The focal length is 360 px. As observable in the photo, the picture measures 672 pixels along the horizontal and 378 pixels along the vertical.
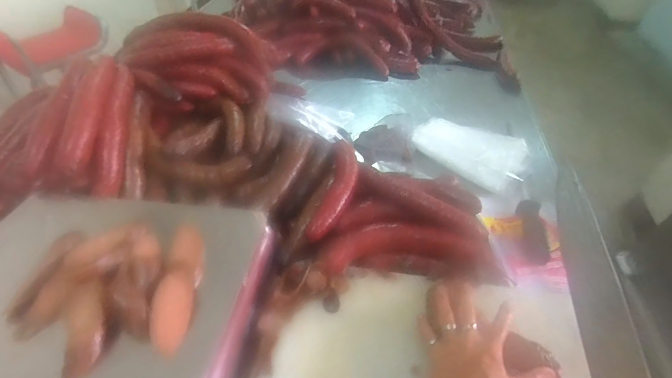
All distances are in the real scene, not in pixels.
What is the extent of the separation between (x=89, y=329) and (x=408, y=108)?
2.611 feet

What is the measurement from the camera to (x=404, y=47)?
3.529 feet

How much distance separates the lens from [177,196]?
59.8 centimetres

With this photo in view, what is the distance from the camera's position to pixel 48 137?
522 millimetres

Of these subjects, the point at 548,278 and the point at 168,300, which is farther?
the point at 548,278

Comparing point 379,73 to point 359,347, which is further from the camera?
point 379,73

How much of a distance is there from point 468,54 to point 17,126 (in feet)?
3.727

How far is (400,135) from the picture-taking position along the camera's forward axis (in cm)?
73.4

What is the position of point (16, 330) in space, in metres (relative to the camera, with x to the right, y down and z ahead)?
(-0.311, 0.138, 0.349)

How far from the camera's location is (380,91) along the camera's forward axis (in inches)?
38.32

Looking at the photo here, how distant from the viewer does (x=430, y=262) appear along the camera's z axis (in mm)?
521

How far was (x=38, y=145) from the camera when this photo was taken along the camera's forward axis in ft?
1.709

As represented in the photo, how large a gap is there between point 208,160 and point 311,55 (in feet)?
1.808

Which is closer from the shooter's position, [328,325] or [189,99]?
[328,325]

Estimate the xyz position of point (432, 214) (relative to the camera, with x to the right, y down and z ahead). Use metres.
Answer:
(0.142, 0.037, 0.527)

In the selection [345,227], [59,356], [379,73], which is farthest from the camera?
[379,73]

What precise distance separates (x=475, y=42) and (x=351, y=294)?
0.997m

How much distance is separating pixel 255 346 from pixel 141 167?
35.8cm

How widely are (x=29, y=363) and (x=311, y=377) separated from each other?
0.272m

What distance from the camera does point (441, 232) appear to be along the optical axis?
507 mm

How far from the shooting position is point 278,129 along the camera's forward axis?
72.4 cm

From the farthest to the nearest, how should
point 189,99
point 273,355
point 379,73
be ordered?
point 379,73
point 189,99
point 273,355

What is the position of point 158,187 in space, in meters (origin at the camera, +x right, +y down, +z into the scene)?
(-0.294, -0.002, 0.593)
